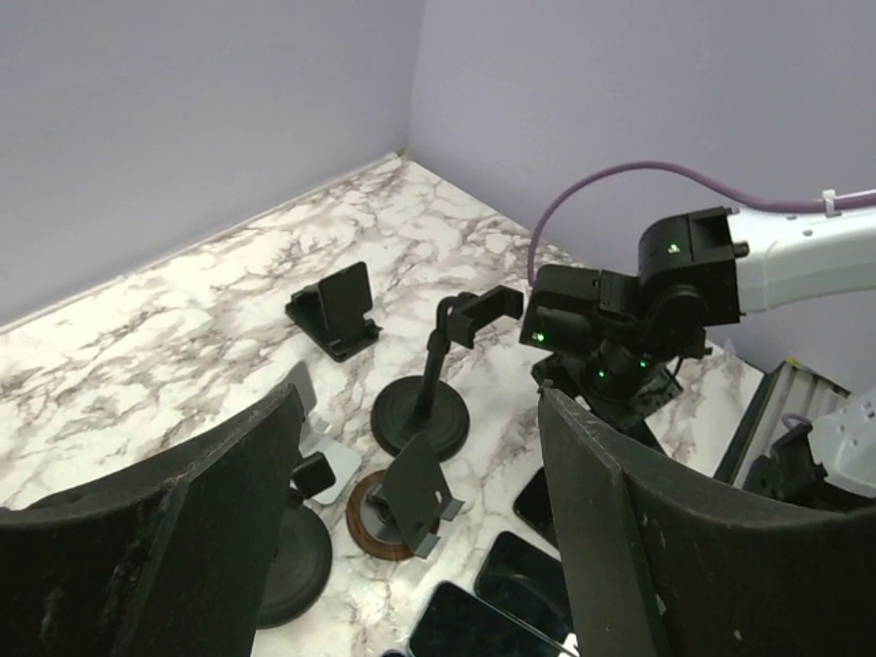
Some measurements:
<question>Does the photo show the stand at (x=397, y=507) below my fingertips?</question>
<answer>Yes.</answer>
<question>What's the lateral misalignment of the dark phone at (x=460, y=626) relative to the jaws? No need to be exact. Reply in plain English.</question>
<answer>Probably 0.02 m to the right.</answer>
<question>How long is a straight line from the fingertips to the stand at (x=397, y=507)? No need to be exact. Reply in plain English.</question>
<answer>It measures 0.33 m.</answer>
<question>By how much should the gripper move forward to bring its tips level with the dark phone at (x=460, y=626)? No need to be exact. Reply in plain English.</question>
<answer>0.02 m along the approach axis.</answer>
